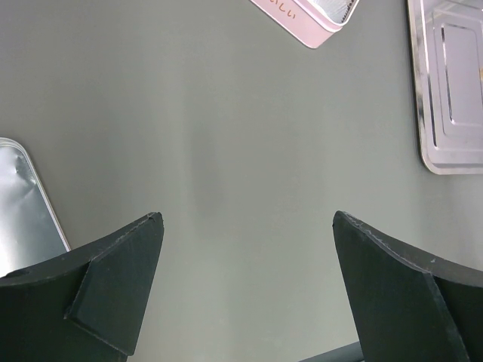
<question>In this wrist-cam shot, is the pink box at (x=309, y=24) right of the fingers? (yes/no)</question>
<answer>Yes.</answer>
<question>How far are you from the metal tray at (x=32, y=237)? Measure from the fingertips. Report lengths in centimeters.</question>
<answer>23.6</answer>
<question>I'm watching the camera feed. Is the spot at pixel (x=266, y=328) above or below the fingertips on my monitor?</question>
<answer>Below.</answer>
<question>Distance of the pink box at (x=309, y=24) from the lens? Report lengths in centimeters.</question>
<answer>36.7</answer>
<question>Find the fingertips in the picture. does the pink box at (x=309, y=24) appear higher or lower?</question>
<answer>Higher.</answer>
